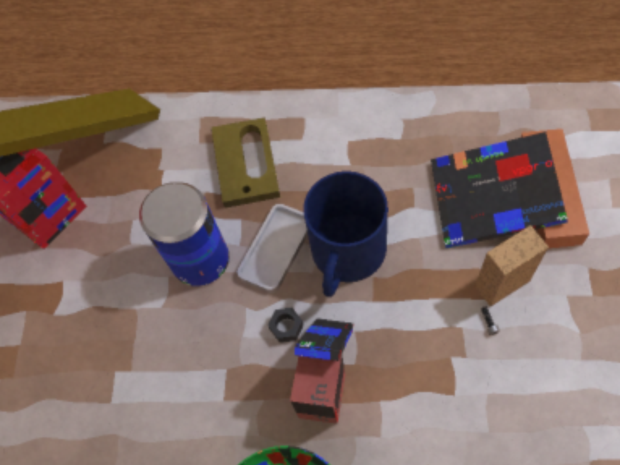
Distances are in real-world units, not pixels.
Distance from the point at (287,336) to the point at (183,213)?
Approx. 16.7 cm
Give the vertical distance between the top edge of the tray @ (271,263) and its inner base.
Approx. 0.9 cm
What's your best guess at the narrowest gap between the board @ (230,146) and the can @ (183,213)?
Approx. 3.6 cm
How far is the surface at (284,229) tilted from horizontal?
Approx. 0 degrees
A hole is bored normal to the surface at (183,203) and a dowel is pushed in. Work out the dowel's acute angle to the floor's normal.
Approx. 0 degrees
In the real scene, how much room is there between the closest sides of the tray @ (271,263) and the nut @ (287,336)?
Approx. 2.6 cm
